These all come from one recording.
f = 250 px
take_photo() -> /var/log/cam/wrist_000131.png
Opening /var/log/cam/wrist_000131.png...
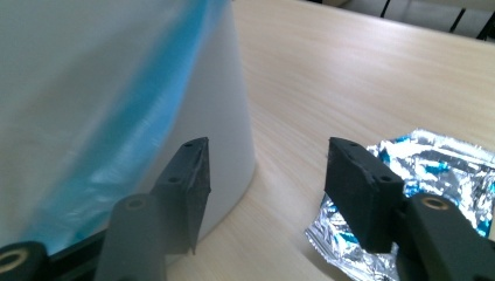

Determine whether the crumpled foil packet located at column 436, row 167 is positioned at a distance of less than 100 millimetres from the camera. no
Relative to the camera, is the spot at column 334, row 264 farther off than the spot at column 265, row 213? no
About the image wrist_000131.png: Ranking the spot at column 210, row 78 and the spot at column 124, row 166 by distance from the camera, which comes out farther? the spot at column 210, row 78
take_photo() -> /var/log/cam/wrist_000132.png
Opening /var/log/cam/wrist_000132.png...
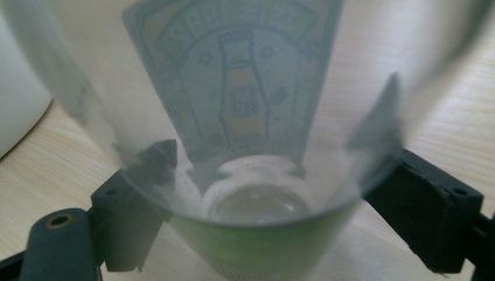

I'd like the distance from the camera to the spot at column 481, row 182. 142 millimetres
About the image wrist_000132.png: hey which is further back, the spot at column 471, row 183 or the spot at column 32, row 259 the spot at column 471, row 183
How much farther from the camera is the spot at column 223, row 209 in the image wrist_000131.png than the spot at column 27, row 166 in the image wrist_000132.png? 55 millimetres
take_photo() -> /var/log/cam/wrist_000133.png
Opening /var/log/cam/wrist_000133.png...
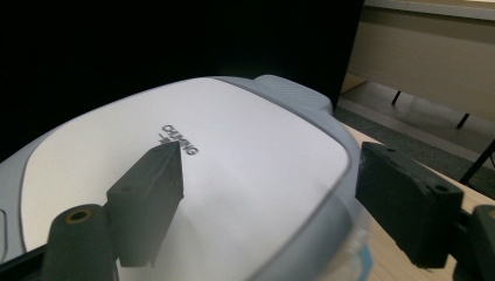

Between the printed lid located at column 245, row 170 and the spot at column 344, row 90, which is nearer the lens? the printed lid located at column 245, row 170
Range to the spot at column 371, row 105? 1834 millimetres
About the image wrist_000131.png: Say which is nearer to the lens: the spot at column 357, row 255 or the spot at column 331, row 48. the spot at column 357, row 255
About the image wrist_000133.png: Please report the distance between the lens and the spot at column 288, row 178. 129 millimetres
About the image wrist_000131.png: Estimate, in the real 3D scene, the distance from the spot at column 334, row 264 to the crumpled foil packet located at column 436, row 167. 129 millimetres
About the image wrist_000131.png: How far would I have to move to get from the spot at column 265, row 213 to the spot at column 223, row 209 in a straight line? 39 millimetres
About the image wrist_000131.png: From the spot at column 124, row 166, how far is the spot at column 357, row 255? 182 millimetres
